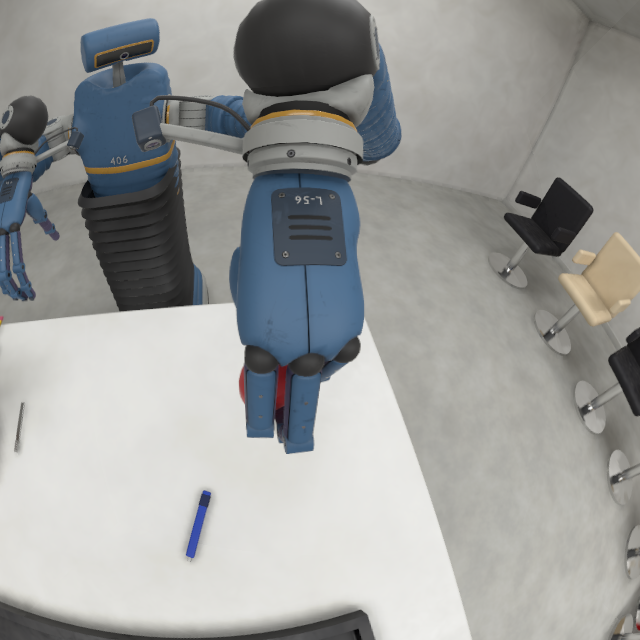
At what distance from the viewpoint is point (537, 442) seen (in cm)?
141.6

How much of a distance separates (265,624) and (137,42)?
1214 millimetres

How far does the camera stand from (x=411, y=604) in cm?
33.1

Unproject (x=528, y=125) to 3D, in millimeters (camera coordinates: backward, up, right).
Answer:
(-2737, 2621, 2810)

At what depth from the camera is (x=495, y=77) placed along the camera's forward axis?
2194 millimetres

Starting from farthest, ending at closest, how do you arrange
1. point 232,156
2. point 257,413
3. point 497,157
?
point 497,157, point 232,156, point 257,413

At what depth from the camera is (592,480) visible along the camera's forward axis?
1265 millimetres

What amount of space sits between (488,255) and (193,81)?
3196mm

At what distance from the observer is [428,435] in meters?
1.361

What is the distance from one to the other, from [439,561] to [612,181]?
418.1 centimetres

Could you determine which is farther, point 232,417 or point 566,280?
point 566,280

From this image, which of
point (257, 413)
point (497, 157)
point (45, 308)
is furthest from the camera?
point (497, 157)

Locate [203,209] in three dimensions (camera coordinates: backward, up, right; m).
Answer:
(-2.140, 0.875, -0.923)

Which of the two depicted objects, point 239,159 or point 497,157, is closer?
point 239,159

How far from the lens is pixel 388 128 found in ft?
0.914

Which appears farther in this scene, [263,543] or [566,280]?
[566,280]

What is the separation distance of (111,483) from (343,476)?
40.9cm

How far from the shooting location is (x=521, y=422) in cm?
149.0

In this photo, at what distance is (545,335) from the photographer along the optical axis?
199.9 cm

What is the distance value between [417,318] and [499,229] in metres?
2.262

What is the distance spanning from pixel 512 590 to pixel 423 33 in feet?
13.880

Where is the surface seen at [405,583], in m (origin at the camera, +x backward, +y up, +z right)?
(-0.357, -0.451, 0.146)

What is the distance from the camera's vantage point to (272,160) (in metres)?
0.125
